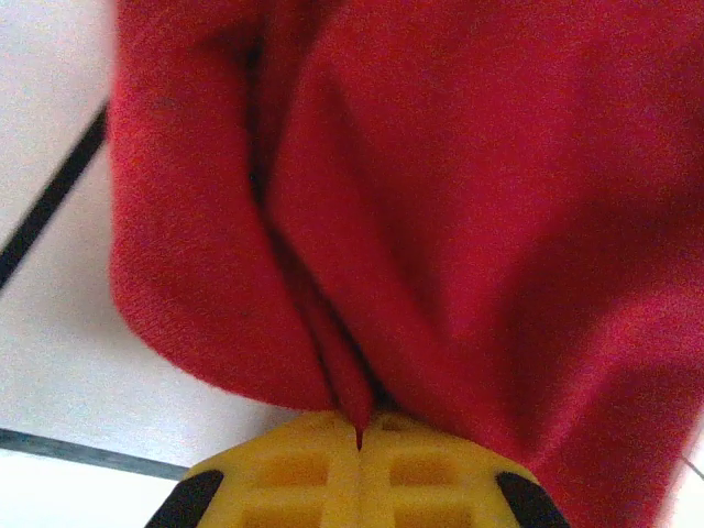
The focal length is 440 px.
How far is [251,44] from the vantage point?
0.266 feet

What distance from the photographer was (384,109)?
0.09 meters

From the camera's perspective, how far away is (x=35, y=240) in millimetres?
80

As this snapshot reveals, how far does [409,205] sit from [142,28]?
6.0 cm

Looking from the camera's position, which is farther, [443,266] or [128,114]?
[443,266]

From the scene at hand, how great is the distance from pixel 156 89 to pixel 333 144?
0.03 meters

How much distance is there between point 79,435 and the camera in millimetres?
93

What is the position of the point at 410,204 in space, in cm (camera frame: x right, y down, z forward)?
(1.3, -1.4, 9.7)

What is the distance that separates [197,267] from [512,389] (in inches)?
3.28

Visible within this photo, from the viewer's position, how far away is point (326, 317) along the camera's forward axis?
0.09m

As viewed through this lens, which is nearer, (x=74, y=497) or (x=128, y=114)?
(x=128, y=114)

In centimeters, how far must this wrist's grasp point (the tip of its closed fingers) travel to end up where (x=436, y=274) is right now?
3.8

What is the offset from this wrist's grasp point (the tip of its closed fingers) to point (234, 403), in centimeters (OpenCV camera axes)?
(-3.1, 0.1, 1.8)

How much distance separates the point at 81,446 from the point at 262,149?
0.07 m

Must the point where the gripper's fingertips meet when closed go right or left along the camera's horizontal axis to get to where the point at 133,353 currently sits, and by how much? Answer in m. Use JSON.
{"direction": "left", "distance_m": 0.049}

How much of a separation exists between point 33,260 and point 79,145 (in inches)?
0.91

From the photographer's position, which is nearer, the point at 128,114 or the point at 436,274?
the point at 128,114

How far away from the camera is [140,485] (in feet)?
0.34

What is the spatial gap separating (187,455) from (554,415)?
0.307 feet

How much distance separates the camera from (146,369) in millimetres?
97

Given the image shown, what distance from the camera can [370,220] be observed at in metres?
0.09

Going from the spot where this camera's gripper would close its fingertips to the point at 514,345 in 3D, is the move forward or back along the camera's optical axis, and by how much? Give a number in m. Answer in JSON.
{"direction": "forward", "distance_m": 0.021}

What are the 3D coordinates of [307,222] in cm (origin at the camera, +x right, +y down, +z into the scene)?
(-0.8, -0.8, 8.4)

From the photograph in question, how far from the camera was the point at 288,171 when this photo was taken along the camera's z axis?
8.2cm

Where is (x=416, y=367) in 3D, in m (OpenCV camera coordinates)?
(0.013, 0.020, 0.086)
